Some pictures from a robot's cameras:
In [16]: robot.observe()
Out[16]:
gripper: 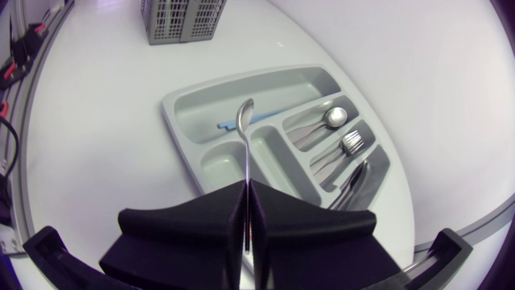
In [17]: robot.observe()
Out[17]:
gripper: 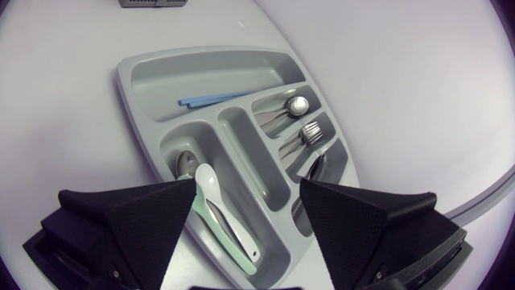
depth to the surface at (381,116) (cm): 51.6
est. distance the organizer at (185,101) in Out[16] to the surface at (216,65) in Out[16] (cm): 13.4
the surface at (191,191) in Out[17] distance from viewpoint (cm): 9.9
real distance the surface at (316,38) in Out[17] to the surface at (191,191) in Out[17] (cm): 66.9
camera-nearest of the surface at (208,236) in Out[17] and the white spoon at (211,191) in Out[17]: surface at (208,236) in Out[17]
